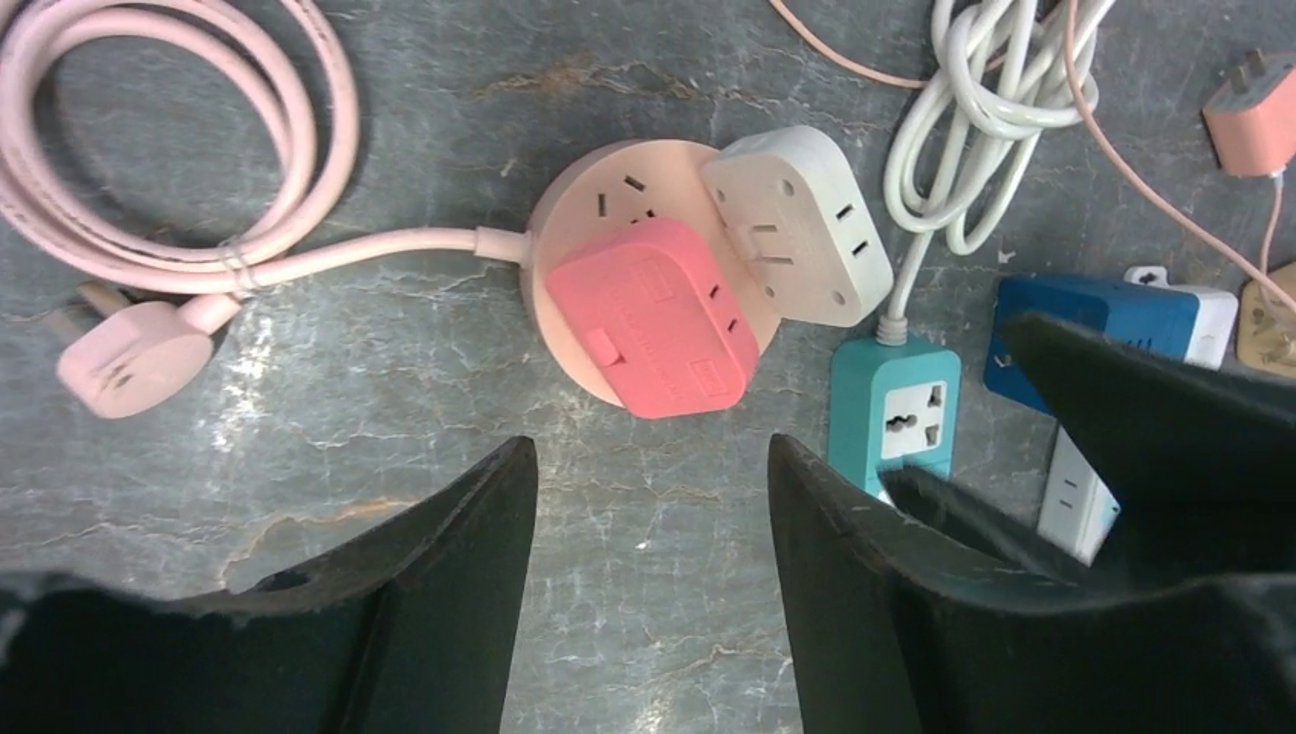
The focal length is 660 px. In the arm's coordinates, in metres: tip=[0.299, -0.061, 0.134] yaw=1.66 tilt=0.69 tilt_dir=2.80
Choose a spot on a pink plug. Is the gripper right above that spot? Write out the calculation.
Pink plug: at (641, 294)
Where the gripper would land: (566, 356)
Gap right in the image ≈ 0.017 m
Gap up in the image ≈ 0.027 m
Image right, in the arm's axes = (cos(yaw), sin(yaw)) = (cos(1.66), sin(1.66)) = (-0.089, 0.996)
Image up, in the arm's axes = (-sin(yaw), cos(yaw)) = (-0.996, -0.089)
Move = gap right × image right + gap up × image up = 0.017 × (-0.089, 0.996) + 0.027 × (-0.996, -0.089) = (-0.028, 0.015) m
New position = tip + move = (0.299, -0.061) + (-0.028, 0.015) = (0.271, -0.046) m
Length of the move = √((-0.028)² + 0.015²) = 0.032 m
Lined up (within 0.02 m)? 0.032 ≥ 0.02, so no
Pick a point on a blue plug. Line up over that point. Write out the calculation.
Blue plug: at (893, 398)
Where the gripper would land: (566, 356)
Gap right in the image ≈ 0.145 m
Gap up in the image ≈ -0.032 m
Image right, in the arm's axes = (cos(yaw), sin(yaw)) = (cos(1.66), sin(1.66)) = (-0.089, 0.996)
Image up, in the arm's axes = (-sin(yaw), cos(yaw)) = (-0.996, -0.089)
Move = gap right × image right + gap up × image up = 0.145 × (-0.089, 0.996) + (-0.032) × (-0.996, -0.089) = (0.019, 0.147) m
New position = tip + move = (0.299, -0.061) + (0.019, 0.147) = (0.318, 0.086) m
Length of the move = √(0.019² + 0.147²) = 0.148 m
Lined up to begin with (within 0.02 m)? 0.148 ≥ 0.02, so no
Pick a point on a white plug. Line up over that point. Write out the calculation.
White plug: at (780, 176)
Where the gripper would land: (566, 356)
Gap right in the image ≈ 0.057 m
Gap up in the image ≈ 0.060 m
Image right, in the arm's axes = (cos(yaw), sin(yaw)) = (cos(1.66), sin(1.66)) = (-0.089, 0.996)
Image up, in the arm's axes = (-sin(yaw), cos(yaw)) = (-0.996, -0.089)
Move = gap right × image right + gap up × image up = 0.057 × (-0.089, 0.996) + 0.060 × (-0.996, -0.089) = (-0.065, 0.051) m
New position = tip + move = (0.299, -0.061) + (-0.065, 0.051) = (0.234, -0.010) m
Length of the move = √((-0.065)² + 0.051²) = 0.083 m
Lined up to begin with (within 0.02 m)? 0.083 ≥ 0.02, so no
